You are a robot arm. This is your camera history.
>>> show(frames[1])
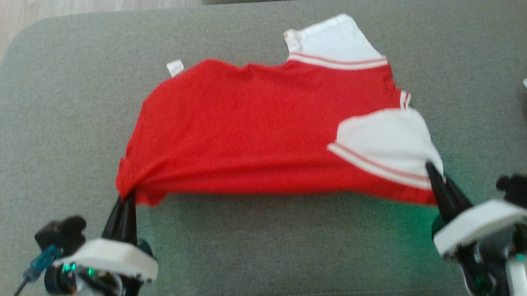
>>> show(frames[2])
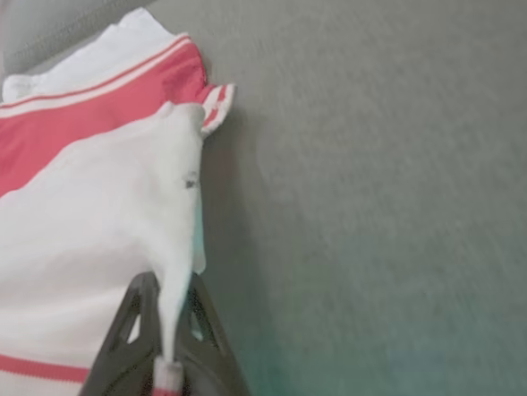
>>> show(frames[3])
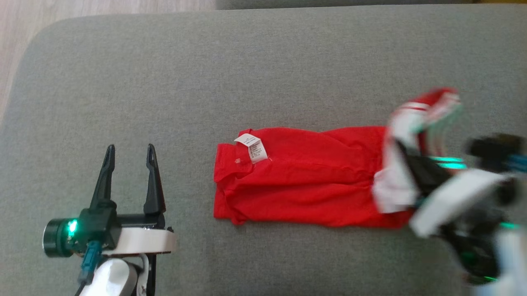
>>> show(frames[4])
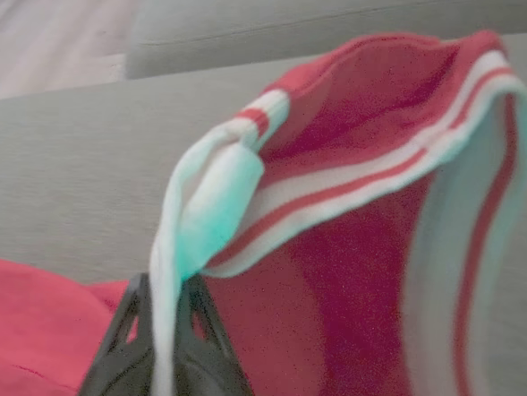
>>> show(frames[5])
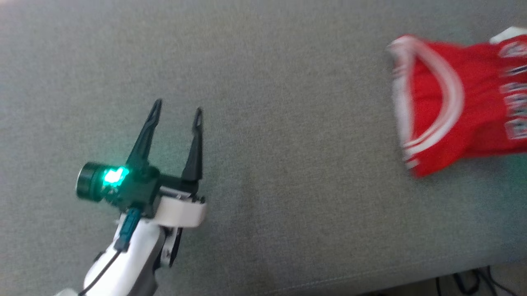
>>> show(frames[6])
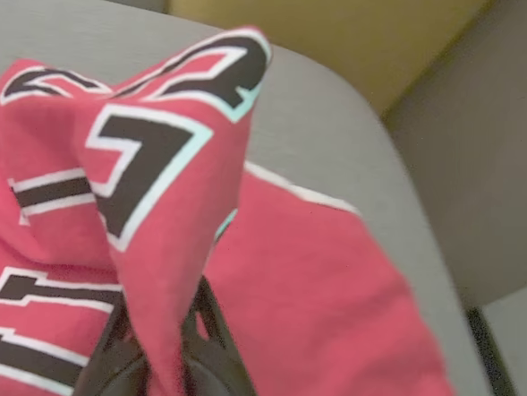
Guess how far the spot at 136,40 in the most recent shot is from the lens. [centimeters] 33.5 cm
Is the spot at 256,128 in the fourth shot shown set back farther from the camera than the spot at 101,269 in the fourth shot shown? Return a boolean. False
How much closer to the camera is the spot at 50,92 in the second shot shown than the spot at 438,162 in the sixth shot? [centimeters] 31.2 cm
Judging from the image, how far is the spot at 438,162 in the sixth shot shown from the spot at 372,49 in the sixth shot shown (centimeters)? 16.4 cm
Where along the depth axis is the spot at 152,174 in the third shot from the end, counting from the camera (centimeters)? 29.7 cm
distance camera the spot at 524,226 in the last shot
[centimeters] 53.7 cm
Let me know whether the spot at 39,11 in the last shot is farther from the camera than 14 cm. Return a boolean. True
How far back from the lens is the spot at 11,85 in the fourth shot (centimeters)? 125.1 cm
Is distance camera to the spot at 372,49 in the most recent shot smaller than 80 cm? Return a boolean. True
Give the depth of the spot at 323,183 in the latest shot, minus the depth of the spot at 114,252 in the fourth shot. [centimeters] 7.6 cm
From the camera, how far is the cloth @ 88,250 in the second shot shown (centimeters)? 13.9 cm
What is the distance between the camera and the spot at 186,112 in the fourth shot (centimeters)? 35.1 cm
